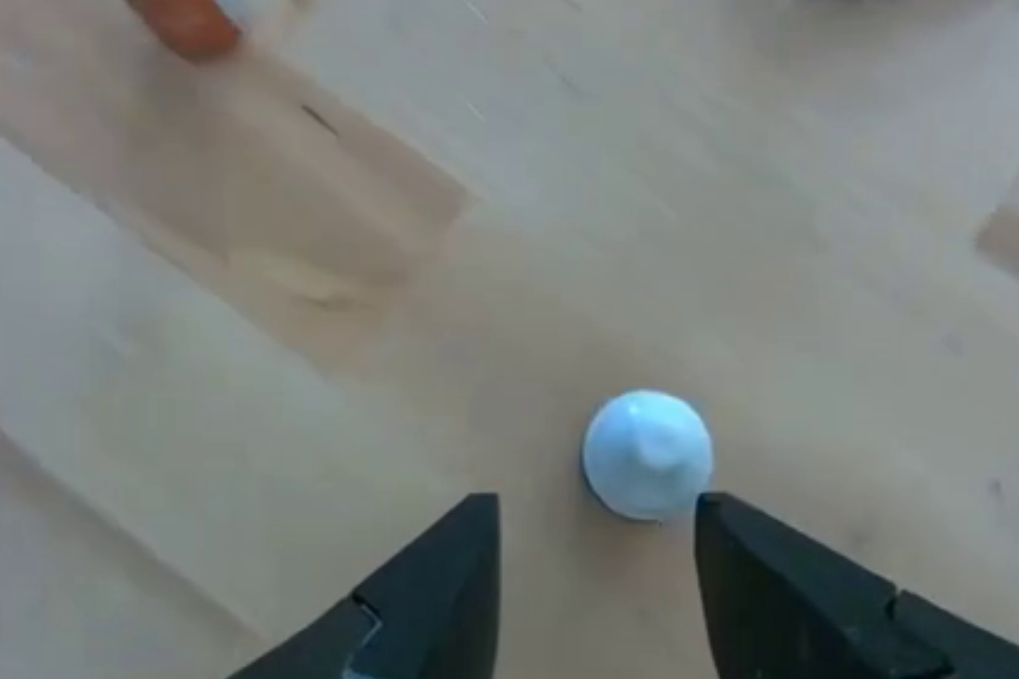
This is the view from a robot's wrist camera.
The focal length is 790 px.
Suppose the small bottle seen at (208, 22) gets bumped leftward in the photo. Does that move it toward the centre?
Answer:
no
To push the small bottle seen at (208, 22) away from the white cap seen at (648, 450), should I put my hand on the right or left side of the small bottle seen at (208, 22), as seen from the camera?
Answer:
right
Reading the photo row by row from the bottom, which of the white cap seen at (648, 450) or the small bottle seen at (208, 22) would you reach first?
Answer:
the white cap
